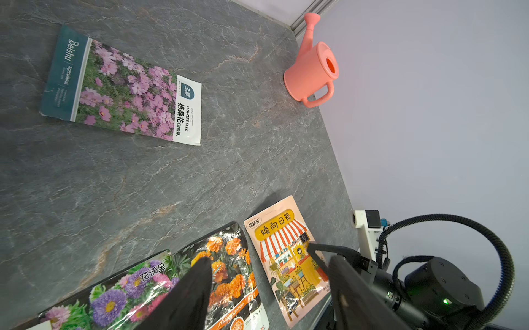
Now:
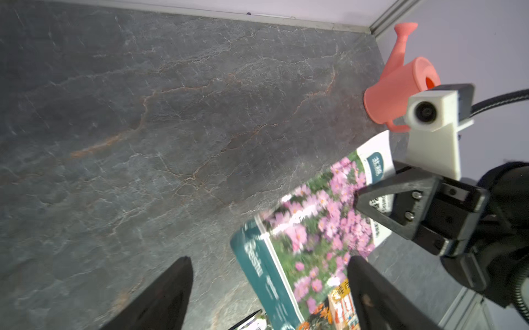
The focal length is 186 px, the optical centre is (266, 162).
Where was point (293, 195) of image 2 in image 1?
moved
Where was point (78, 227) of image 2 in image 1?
out of view
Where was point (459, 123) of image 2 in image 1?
moved
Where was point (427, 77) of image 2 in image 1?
[327, 58]
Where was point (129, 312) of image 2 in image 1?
on the gripper
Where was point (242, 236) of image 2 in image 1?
moved
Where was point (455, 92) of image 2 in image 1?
moved
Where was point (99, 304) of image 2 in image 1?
out of view
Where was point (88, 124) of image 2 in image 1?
out of view
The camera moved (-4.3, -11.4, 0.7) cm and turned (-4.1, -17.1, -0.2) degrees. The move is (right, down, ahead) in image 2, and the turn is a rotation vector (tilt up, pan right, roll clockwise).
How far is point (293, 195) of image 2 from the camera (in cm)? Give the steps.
Same point in image 1: it moved, so can't triangulate
Depth ≈ 13.7 cm
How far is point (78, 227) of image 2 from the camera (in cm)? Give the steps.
Same point in image 1: out of view, so can't triangulate
Depth ≈ 20.9 cm
